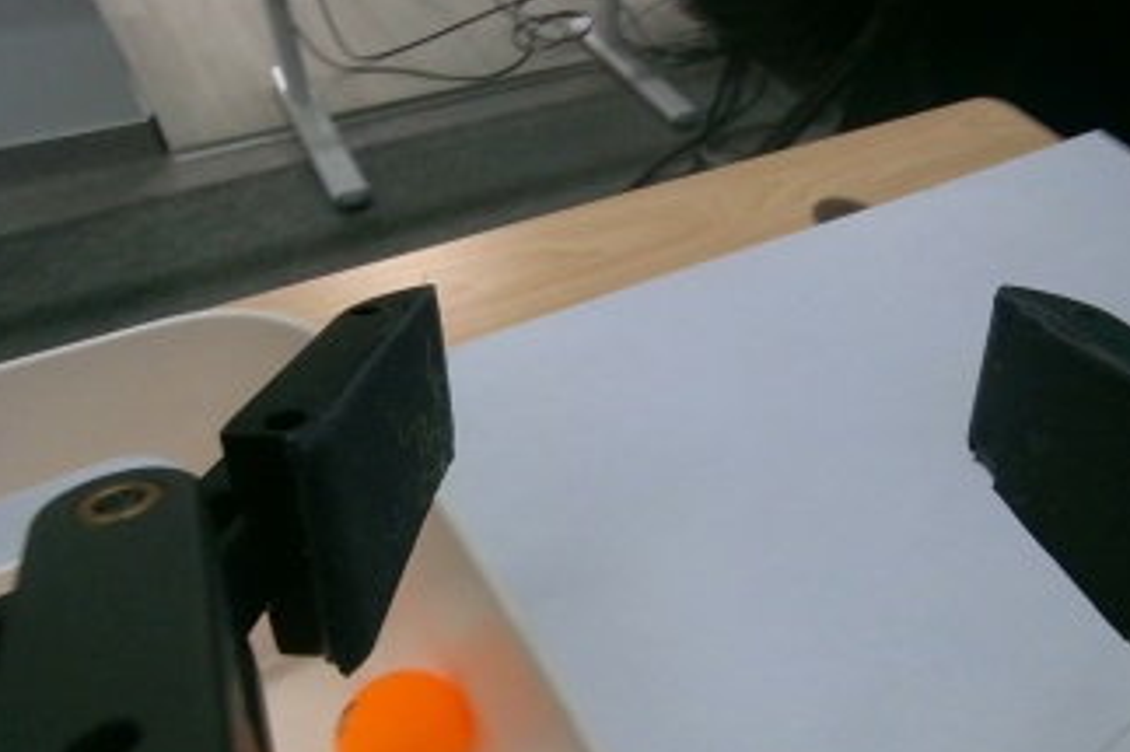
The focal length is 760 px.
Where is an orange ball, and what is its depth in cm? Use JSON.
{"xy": [404, 736], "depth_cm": 23.7}
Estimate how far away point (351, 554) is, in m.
0.079
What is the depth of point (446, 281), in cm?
44.2
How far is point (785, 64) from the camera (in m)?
1.920
